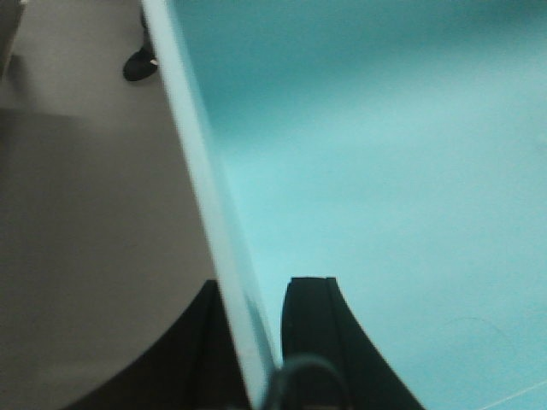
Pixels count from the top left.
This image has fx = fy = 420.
Say the depth of pixel (205, 301). (Unit: inches)
3.9 inches
Distance of pixel (244, 339) from the lens in inches?
3.4 inches
Which is farther from the spot the photo was taken from, pixel (325, 370) or pixel (23, 248)?
pixel (23, 248)
Distance of pixel (209, 209) from the lens in inches?
4.6 inches
Is pixel (260, 30) located more distant from the camera compared to pixel (28, 236)? Answer yes or no.
no
